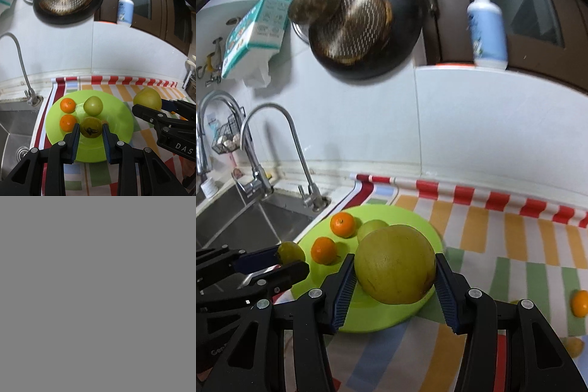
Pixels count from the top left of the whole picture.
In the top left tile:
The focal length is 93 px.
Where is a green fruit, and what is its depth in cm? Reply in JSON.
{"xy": [93, 106], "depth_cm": 22.1}
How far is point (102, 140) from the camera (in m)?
0.191
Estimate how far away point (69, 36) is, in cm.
24.9
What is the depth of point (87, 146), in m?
0.180
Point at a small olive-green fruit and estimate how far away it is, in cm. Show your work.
Location: (91, 127)
Opposite edges: (79, 127), (102, 127)
Size in pixels = 102 - 79 = 23 px
True size ≈ 2.8 cm
Depth = focal length × true size / size in pixels = 93 × 2.8 / 23 = 11.3 cm
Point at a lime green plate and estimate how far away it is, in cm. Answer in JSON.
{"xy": [116, 120], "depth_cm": 23.1}
